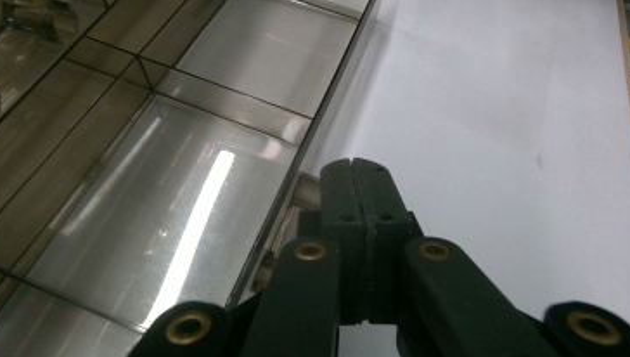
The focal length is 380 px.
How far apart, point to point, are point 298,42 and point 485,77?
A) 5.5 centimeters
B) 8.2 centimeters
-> B
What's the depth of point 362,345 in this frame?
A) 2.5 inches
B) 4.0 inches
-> B
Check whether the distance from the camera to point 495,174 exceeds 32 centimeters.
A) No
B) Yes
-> A
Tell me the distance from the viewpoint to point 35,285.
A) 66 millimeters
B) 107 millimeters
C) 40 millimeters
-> B
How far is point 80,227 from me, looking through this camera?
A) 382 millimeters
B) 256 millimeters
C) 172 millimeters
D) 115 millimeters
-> D
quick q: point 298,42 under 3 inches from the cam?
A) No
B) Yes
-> A
